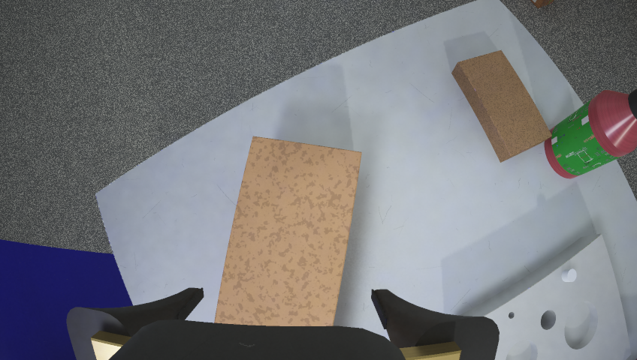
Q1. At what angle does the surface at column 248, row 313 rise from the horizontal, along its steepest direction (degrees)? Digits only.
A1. 0

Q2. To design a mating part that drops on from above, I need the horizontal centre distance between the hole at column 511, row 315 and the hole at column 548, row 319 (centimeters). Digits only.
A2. 4

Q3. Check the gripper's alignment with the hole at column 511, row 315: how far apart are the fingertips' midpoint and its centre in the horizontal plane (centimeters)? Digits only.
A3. 18

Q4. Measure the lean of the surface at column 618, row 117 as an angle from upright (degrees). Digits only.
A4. 35

